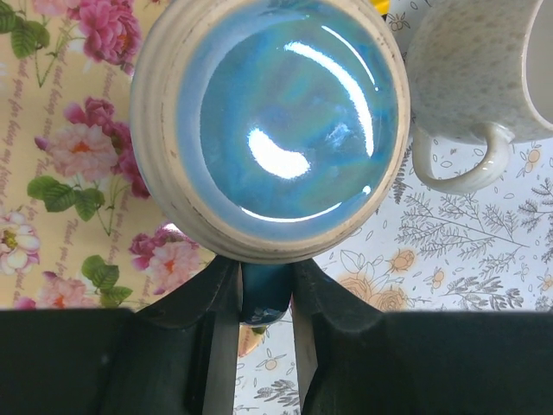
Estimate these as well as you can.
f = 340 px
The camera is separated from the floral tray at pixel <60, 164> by 7.0 inches.
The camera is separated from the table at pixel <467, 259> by 11.6 inches.
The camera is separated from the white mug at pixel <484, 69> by 6.3 inches.
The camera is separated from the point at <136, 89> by 3.3 inches.
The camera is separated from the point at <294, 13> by 3.2 inches.
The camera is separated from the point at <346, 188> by 3.9 inches.
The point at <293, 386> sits 10.8 inches from the camera.
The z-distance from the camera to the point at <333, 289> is 3.6 inches.
